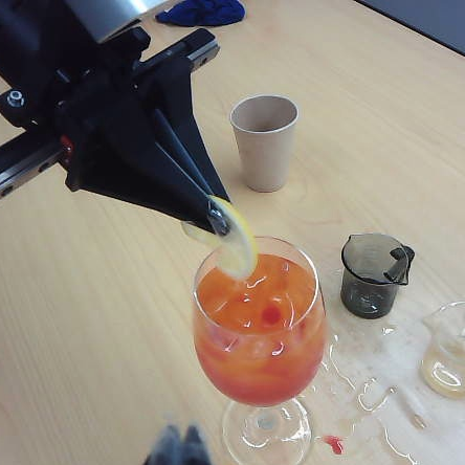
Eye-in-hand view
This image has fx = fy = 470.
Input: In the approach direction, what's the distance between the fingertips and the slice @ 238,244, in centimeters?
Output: Roughly 14.6cm ahead of the tips.
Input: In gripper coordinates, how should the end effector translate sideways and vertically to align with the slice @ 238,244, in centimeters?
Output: Move 1.1cm to the right and 4.3cm down.
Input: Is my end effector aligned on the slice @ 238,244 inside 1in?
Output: No.
